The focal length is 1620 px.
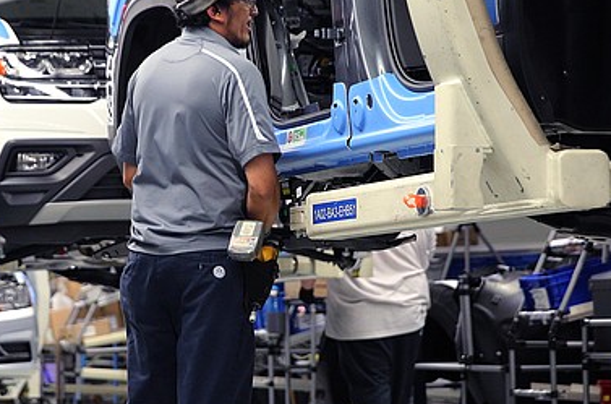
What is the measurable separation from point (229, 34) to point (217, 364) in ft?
3.43

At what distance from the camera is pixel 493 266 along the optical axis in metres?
11.3

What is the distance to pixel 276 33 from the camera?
5.73 m

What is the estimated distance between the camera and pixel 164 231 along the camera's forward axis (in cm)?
486

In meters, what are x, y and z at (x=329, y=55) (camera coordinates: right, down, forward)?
(0.09, -0.53, 5.90)

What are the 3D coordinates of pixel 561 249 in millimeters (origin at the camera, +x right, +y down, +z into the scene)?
(1513, 277, 9720)

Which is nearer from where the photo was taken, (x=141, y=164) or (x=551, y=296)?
(x=141, y=164)

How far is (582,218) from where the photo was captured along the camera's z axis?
16.6ft

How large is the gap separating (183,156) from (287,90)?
86cm

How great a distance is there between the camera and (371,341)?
869 cm

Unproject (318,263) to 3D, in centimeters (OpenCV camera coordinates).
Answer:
(6, 30, 791)

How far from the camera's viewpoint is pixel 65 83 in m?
8.00

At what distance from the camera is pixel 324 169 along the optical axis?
17.5ft

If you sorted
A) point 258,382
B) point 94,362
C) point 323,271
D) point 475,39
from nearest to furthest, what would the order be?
1. point 475,39
2. point 323,271
3. point 258,382
4. point 94,362

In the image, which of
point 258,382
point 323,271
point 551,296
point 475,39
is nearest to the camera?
point 475,39

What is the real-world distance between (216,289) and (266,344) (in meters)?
6.78

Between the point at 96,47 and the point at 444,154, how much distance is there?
4317 millimetres

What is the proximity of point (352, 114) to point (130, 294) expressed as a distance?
874mm

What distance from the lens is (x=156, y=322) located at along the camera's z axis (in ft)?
16.1

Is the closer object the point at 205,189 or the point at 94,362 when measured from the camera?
the point at 205,189

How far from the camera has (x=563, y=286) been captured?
9376 mm

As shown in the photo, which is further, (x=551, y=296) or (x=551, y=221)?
(x=551, y=296)

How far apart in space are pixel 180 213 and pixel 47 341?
11467 mm
